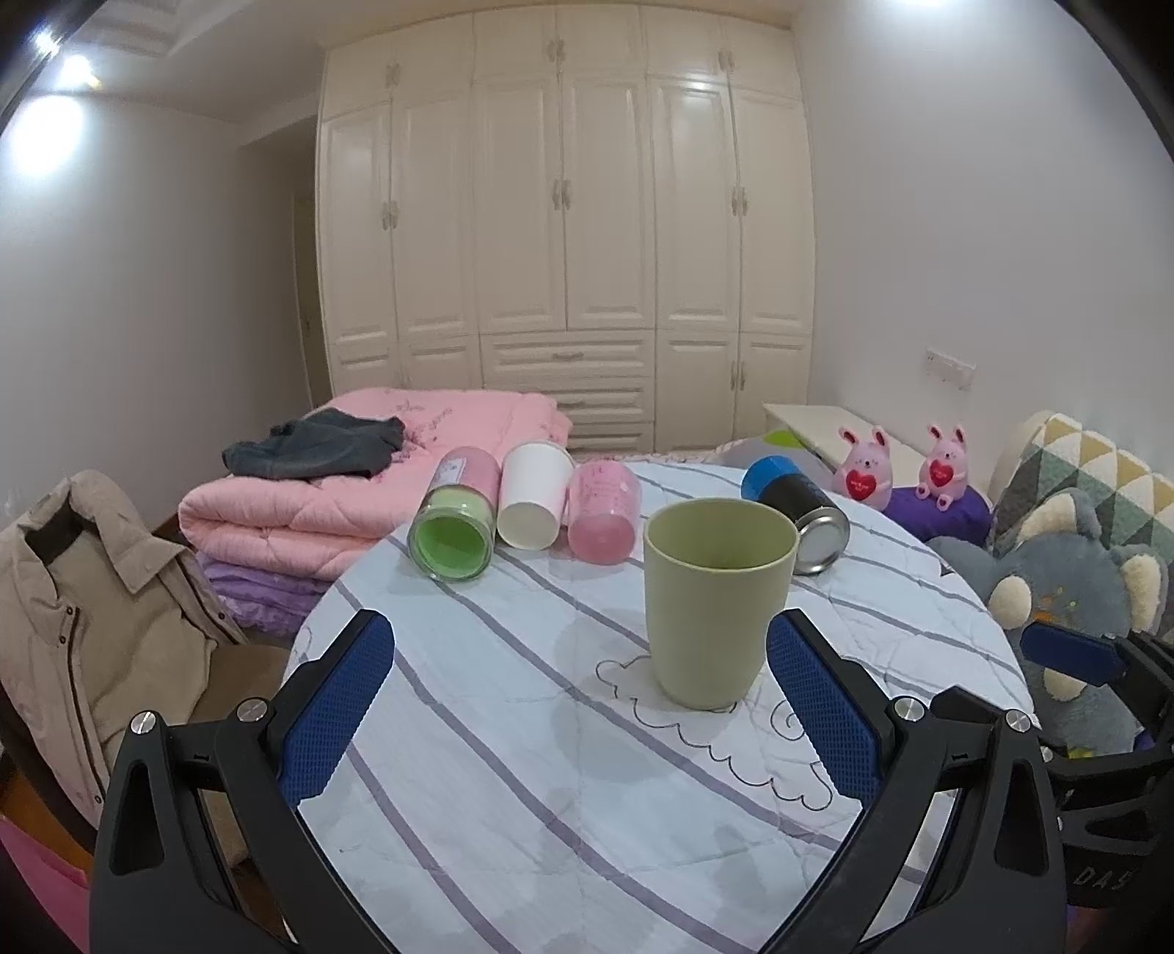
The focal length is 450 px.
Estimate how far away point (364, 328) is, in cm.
190.4
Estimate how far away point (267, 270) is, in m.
2.505
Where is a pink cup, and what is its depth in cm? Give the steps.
Pixel: (605, 492)
Opposite edges: (600, 563), (607, 460)
Size in pixels = √((607 − 600)² + (563 − 460)²) = 103 px
Physical size ≈ 8.8 cm
Depth = focal length × physical size ÷ size in pixels = 450 × 8.8 ÷ 103 = 38.4 cm
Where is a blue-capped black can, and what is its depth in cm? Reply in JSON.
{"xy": [772, 481], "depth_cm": 37.3}
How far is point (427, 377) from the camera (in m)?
2.009
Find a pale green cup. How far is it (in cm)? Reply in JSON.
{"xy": [735, 548], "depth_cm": 25.1}
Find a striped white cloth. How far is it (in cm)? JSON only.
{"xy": [519, 793], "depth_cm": 18.1}
